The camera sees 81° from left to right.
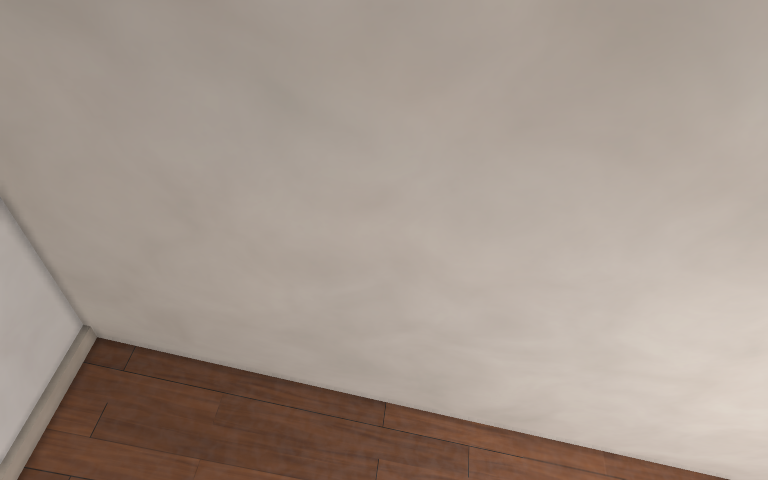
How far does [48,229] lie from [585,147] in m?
1.488

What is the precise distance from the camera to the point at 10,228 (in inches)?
52.28

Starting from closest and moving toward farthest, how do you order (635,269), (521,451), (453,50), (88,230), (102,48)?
(453,50), (102,48), (635,269), (88,230), (521,451)

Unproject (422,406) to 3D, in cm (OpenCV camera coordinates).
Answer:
(18.8, 81.4, 219.9)

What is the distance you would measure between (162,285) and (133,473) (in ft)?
2.776

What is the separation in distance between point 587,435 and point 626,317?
1198 millimetres

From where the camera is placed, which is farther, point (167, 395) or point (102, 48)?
point (167, 395)

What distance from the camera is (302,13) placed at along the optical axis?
2.373 ft

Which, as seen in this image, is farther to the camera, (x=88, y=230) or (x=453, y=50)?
(x=88, y=230)

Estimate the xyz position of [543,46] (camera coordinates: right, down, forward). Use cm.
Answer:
(25.3, -30.7, 71.3)

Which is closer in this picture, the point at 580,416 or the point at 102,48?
the point at 102,48

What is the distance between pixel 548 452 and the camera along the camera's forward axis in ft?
7.533

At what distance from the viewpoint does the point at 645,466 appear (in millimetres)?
2394

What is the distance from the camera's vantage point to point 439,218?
1075 millimetres

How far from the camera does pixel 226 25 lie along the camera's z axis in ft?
2.484

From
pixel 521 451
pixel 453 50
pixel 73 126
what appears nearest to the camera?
pixel 453 50

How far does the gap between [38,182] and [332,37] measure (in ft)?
3.087

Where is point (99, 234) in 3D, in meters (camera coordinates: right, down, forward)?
(-0.847, -0.016, 1.339)

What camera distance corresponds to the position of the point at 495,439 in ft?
7.418

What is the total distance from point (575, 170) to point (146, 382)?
6.418 ft

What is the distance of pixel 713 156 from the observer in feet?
2.734

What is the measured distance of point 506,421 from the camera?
2.208 metres

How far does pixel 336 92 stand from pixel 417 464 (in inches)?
72.53
